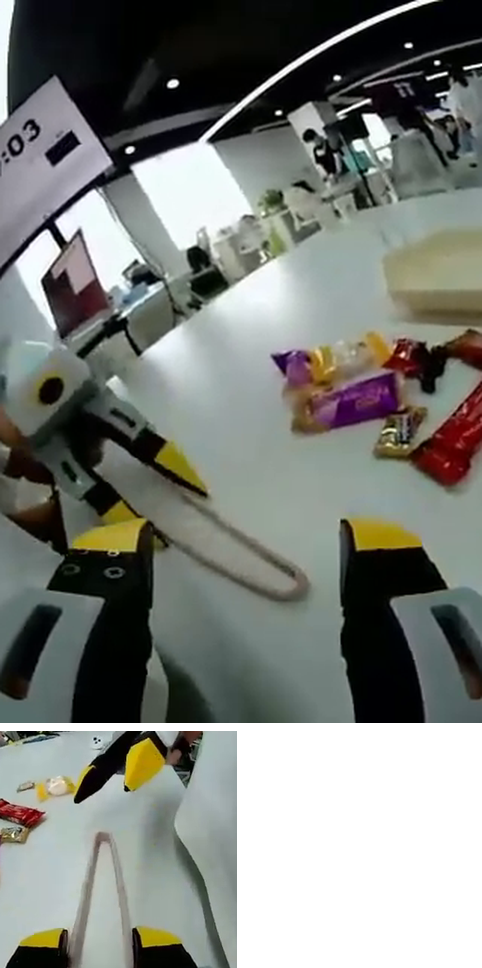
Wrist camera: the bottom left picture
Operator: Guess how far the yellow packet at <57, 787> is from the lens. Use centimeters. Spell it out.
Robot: Twenty-nine centimetres.
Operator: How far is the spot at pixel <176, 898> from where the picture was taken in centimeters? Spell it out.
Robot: Fifteen centimetres.
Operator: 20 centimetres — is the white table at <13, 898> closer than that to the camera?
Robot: Yes.
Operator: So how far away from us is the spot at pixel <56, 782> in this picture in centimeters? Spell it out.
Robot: Twenty-nine centimetres.
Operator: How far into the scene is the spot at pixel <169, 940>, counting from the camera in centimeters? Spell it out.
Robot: Nine centimetres.
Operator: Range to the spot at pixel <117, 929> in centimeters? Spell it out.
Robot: Thirteen centimetres.
